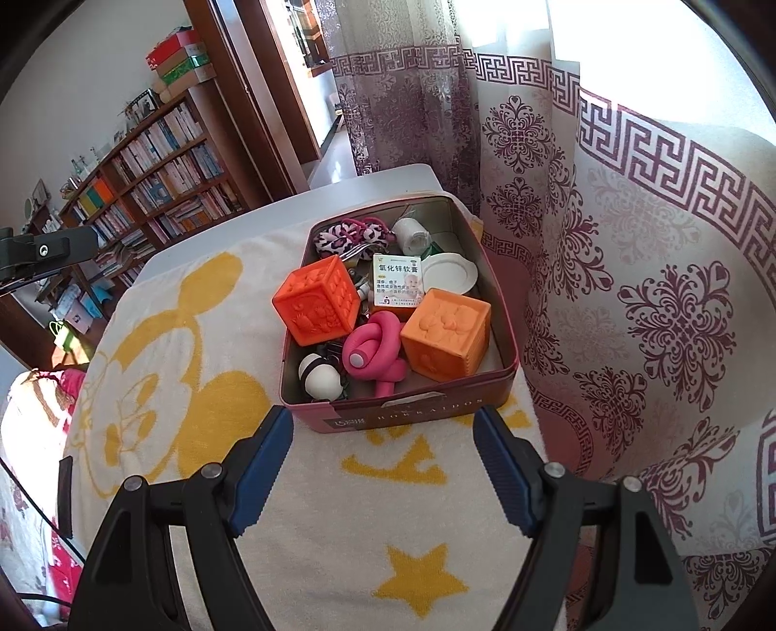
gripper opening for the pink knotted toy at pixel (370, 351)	2.1 in
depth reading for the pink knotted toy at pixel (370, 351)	9.1 in
